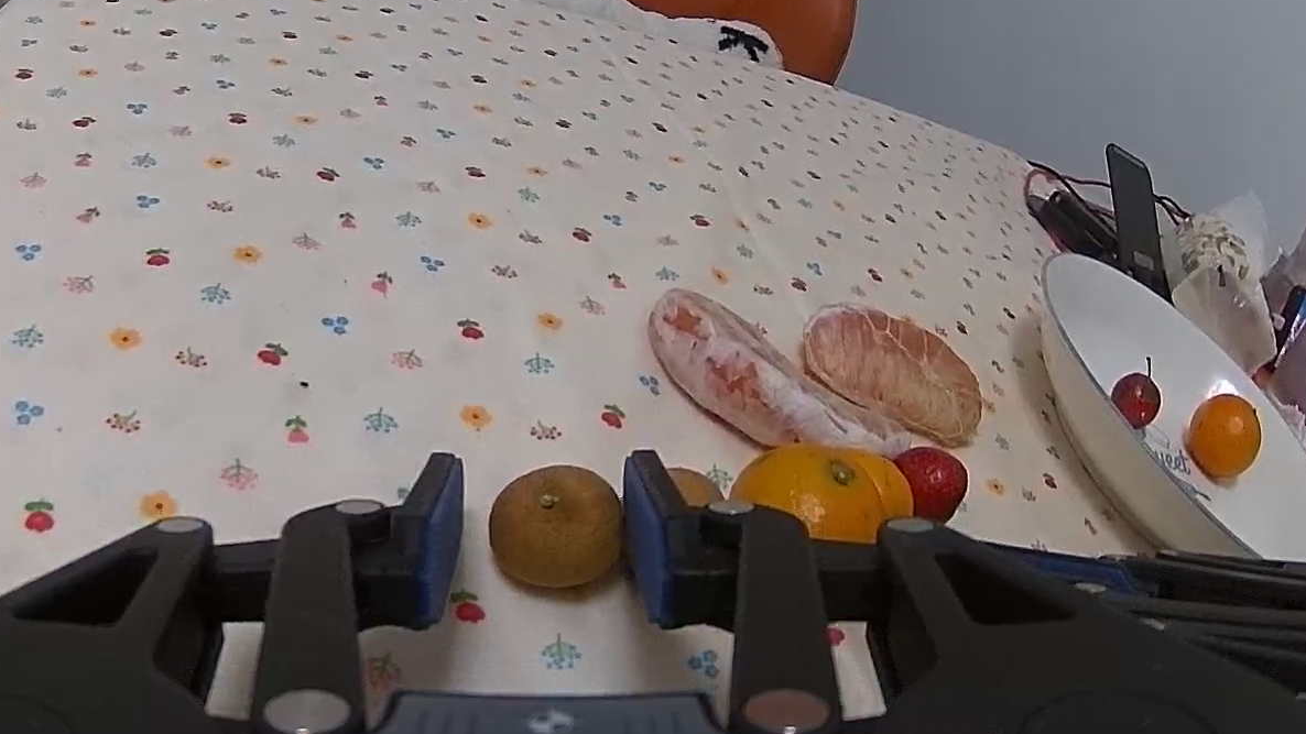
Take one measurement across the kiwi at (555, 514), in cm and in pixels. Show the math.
Real span ≈ 2.5 cm
Edges: (555, 466), (555, 588)
Apparent span = 588 - 466 = 122 px
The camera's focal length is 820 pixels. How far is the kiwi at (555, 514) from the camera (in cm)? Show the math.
Distance from the camera = focal length · real span / apparent span = 820 · 2.5 / 122 = 16.8 cm
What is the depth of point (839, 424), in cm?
21.1
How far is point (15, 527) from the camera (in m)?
0.130
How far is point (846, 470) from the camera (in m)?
0.172
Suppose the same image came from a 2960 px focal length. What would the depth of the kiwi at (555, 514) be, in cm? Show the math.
Distance from the camera = focal length · real span / apparent span = 2960 · 2.5 / 122 = 60.7 cm
